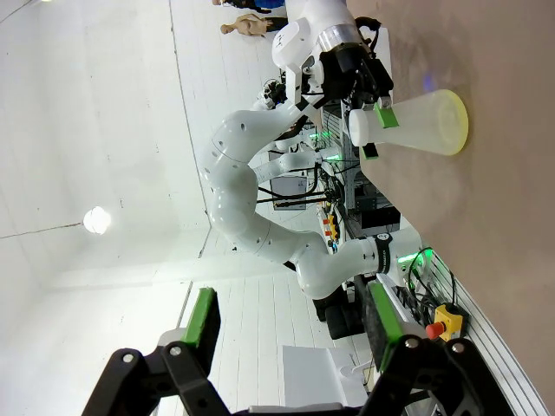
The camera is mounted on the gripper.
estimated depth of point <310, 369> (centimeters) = 126.2
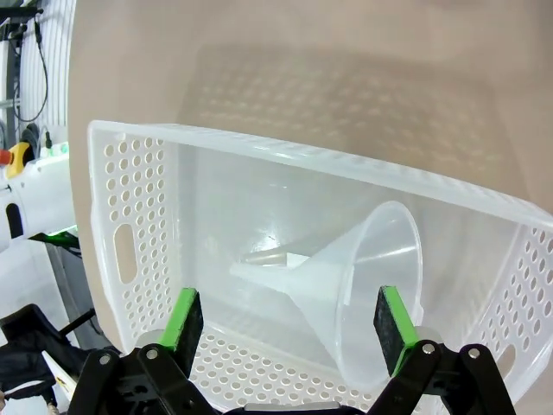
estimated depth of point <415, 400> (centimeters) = 6.9
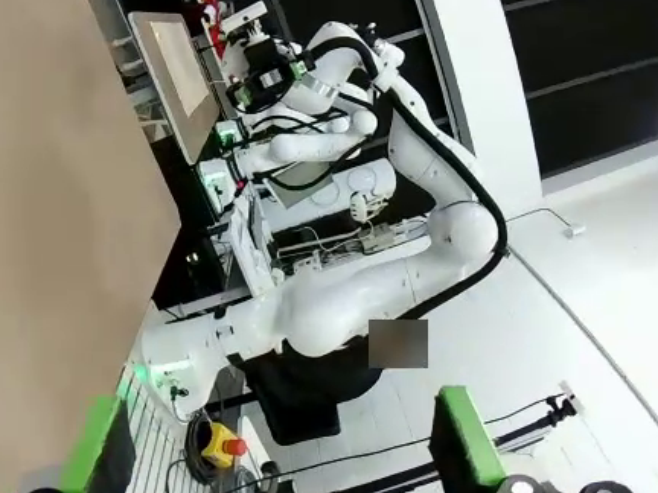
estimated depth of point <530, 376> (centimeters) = 327.0
